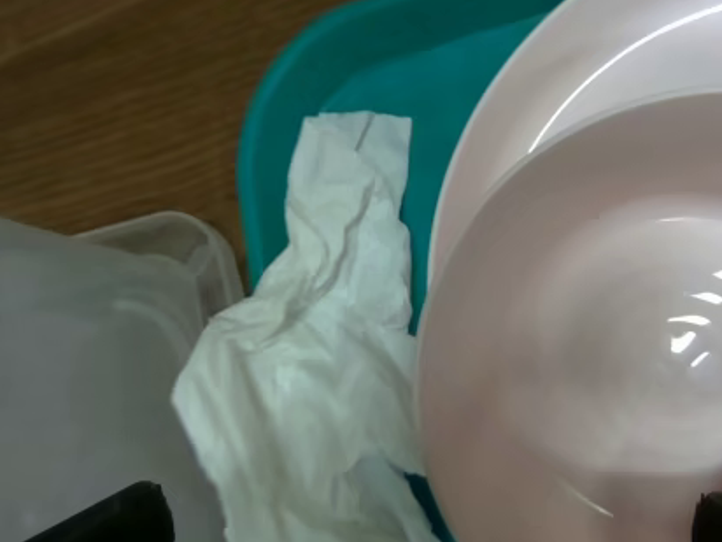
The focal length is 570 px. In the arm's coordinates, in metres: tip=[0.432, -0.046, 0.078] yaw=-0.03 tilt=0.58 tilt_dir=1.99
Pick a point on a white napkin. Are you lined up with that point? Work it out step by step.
White napkin: at (293, 390)
Spot straight below the gripper: (476, 463)
Gap right in the image ~ -0.052 m
Gap up in the image ~ 0.015 m
Image right, in the arm's axes = (cos(yaw), sin(yaw)) = (cos(-0.03), sin(-0.03)) = (1.000, -0.030)
Image up, in the arm's axes = (-sin(yaw), cos(yaw)) = (0.030, 1.000)
Move = gap right * image right + gap up * image up = -0.052 * (1.000, -0.030) + 0.015 * (0.030, 1.000) = (-0.052, 0.017) m
New position = tip + move = (0.432, -0.046) + (-0.052, 0.017) = (0.380, -0.029) m
Length of the move = sqrt((-0.052)**2 + 0.017**2) = 0.055 m
Lined up (within 0.02 m)? 0.055 >= 0.02, so no
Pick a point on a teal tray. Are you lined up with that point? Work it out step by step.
Teal tray: at (402, 55)
Spot straight below the gripper: (476, 463)
Gap right in the image ~ -0.031 m
Gap up in the image ~ 0.120 m
Image right, in the arm's axes = (cos(yaw), sin(yaw)) = (cos(-0.03), sin(-0.03)) = (1.000, -0.030)
Image up, in the arm's axes = (-sin(yaw), cos(yaw)) = (0.030, 1.000)
Move = gap right * image right + gap up * image up = -0.031 * (1.000, -0.030) + 0.120 * (0.030, 1.000) = (-0.027, 0.121) m
New position = tip + move = (0.432, -0.046) + (-0.027, 0.121) = (0.405, 0.075) m
Length of the move = sqrt((-0.027)**2 + 0.121**2) = 0.124 m
Lined up (within 0.02 m)? 0.124 >= 0.02, so no
